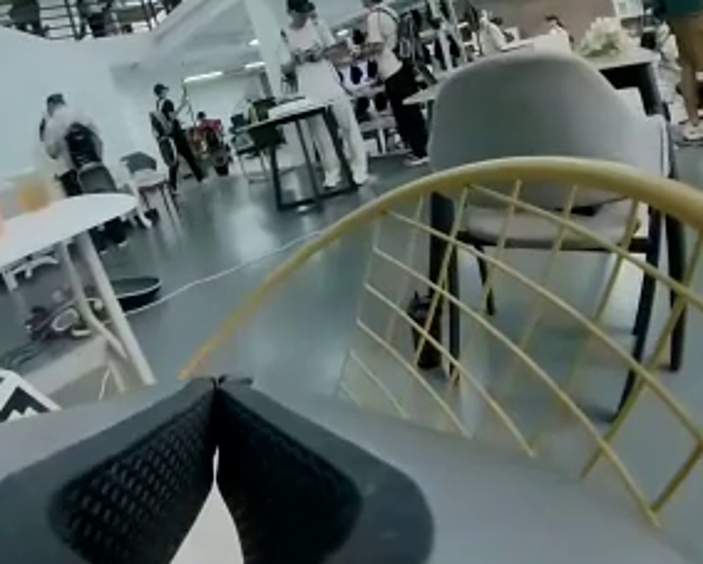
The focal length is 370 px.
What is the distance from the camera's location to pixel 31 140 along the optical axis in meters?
2.35

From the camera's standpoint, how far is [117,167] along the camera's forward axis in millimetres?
2970

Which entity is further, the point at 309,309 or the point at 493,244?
the point at 309,309

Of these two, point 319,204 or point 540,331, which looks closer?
point 540,331

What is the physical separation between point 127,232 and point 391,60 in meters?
2.95

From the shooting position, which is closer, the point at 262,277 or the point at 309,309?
the point at 309,309

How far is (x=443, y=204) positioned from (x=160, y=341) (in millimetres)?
1199

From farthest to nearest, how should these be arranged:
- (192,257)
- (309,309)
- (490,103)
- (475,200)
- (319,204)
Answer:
(319,204) > (192,257) > (309,309) > (475,200) > (490,103)

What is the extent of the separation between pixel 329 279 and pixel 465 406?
2.919 feet

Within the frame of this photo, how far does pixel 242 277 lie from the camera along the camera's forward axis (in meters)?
1.90

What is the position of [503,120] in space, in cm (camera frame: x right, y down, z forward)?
(24.5, -23.3, 55.5)

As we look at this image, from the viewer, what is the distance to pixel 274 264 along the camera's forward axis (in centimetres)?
197.4

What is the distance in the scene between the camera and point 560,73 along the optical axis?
0.48 metres

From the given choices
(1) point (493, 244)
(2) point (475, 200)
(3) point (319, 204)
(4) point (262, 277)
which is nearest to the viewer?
(2) point (475, 200)

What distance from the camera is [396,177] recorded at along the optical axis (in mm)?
3050

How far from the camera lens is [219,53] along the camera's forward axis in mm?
5012

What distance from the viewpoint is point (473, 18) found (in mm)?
3188

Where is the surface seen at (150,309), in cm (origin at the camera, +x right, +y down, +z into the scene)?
(-97.0, 17.3, 168.9)

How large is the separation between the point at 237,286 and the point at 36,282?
1884 mm

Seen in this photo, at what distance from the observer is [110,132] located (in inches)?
120.14

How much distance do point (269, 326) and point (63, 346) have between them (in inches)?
40.23

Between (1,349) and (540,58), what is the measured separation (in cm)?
233.2

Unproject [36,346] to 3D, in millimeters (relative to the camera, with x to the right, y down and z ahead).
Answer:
(-1481, 410, 1428)
